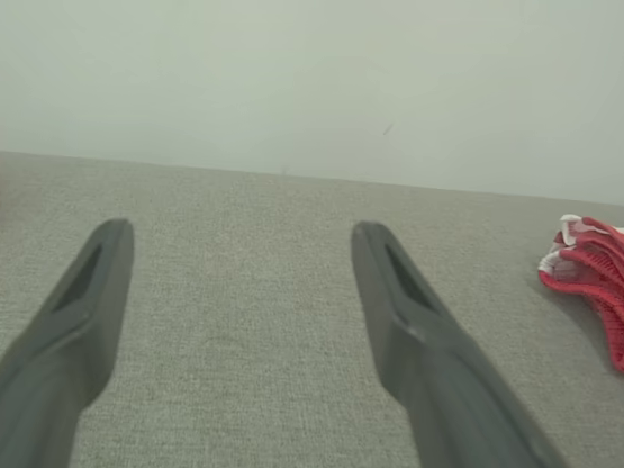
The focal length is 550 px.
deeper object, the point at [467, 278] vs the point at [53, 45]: The point at [53, 45].
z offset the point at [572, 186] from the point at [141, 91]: 0.159 metres.
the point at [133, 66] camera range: 0.613 metres.
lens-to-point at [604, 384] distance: 0.317 metres.
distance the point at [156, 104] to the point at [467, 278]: 0.429 metres.
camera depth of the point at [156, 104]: 0.638 metres.
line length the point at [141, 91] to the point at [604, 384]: 0.537 metres.
